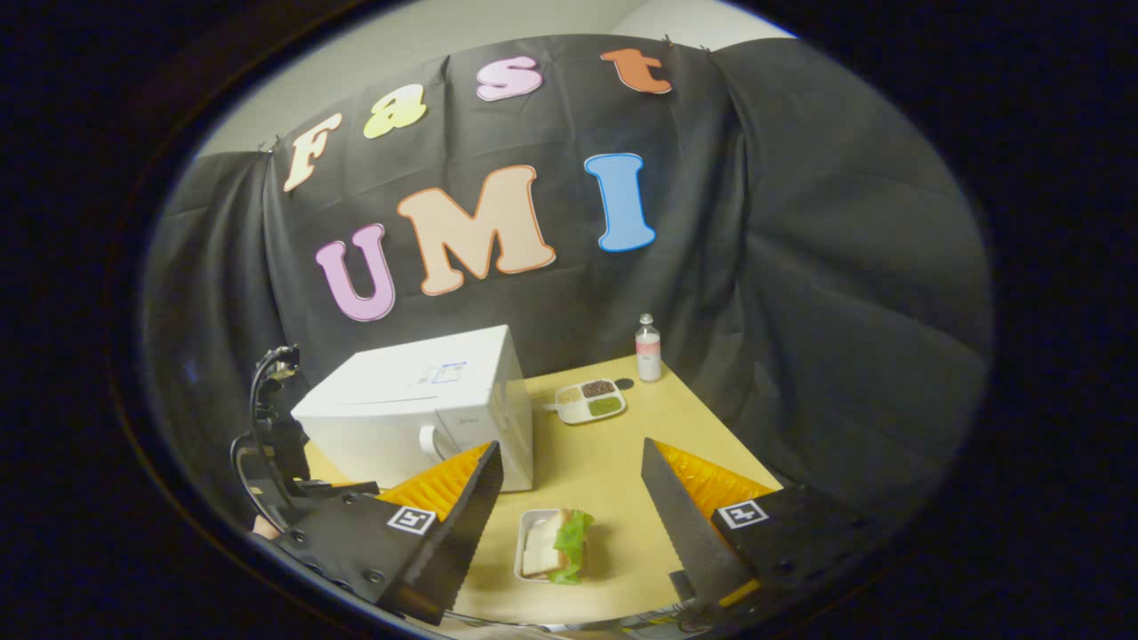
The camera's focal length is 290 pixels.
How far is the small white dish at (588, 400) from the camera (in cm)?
69.8
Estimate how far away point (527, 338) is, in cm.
78.0
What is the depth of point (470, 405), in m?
0.336
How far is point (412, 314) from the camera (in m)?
0.710
